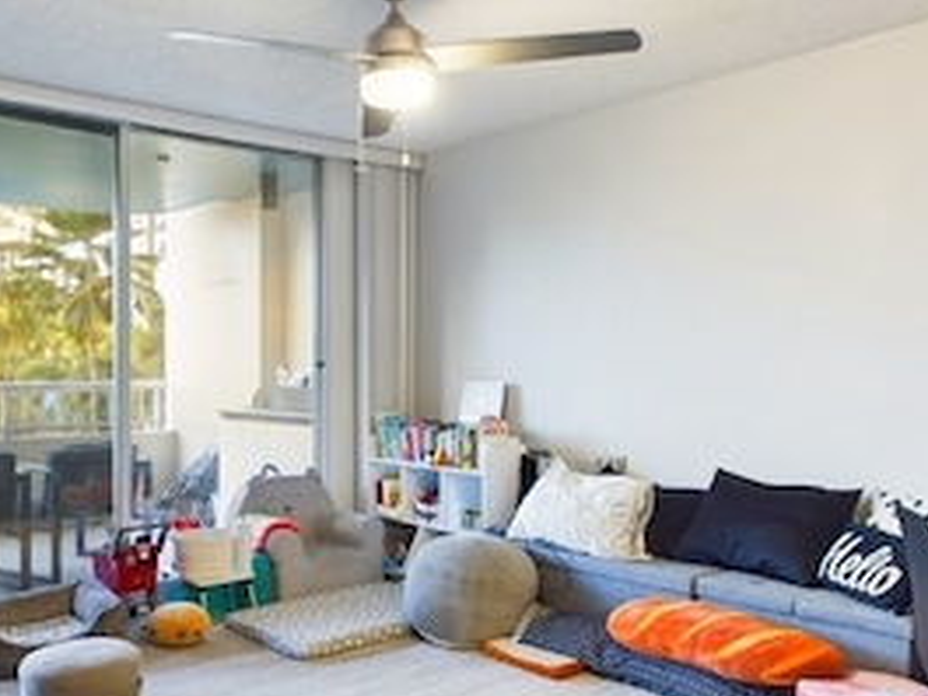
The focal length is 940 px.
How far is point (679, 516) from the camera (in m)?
4.23
